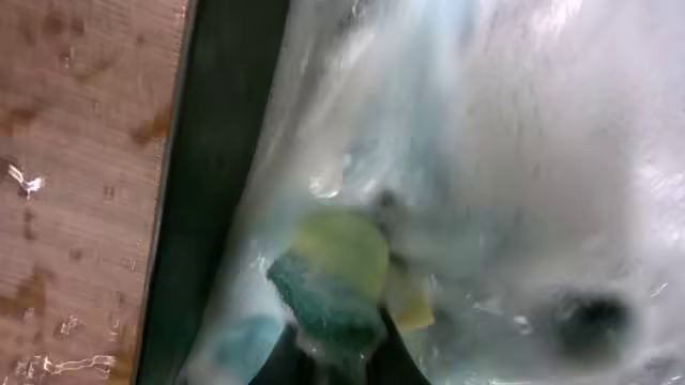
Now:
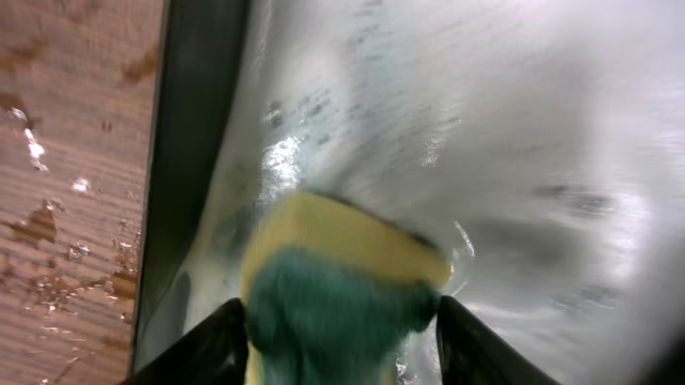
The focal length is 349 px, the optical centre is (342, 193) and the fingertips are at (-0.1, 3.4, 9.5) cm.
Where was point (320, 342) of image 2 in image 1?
out of view
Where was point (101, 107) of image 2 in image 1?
[104, 171]
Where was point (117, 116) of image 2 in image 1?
[121, 180]
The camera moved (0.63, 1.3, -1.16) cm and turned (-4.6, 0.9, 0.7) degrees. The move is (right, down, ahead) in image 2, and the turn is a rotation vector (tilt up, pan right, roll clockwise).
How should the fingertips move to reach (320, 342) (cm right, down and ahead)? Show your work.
Match in image 1: out of view, so can't triangulate
Estimated depth ≈ 8.3 cm
Right of the camera = (x - centre x) * depth / focal length = (320 - 342) * 8.3 / 349 = -0.5 cm
Down from the camera = (y - centre y) * depth / focal length = (342 - 193) * 8.3 / 349 = 3.5 cm
Offset = (right, down, depth) - fingertips = (-0.5, 3.5, 8.3) - (-0.1, 3.4, 9.5) = (-0.4, 0.1, -1.2) cm
Between the fingers? yes
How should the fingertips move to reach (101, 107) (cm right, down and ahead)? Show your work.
Match in image 1: (104, 171)
Lens distortion: small
Corrected for the turn = (104, 171) rotated by (4.6, -0.9, -0.7) degrees = (93, 145)
Disparity in y = 145 - 107 = 38 px
Pixels from centre = 145 - 193 = -48 px
Depth = (focal length * move down - pixels from centre * move ahead) / disparity = (349 * 1.3 - (-48) * (-1.16)) / 38 = (453.7 - 55.68) / 38 = 398.02 / 38 = 10.5 cm
Right of the camera = (x - centre x) * depth / focal length = (101 - 342) * 10.5 / 349 = -7.3 cm
Down from the camera = (y - centre y) * depth / focal length = (107 - 193) * 10.5 / 349 = -2.6 cm
Offset = (right, down, depth) - fingertips = (-7.3, -2.6, 10.5) - (-0.1, 3.4, 9.5) = (-7.2, -6.0, 1.0) cm
Between the fingers? no
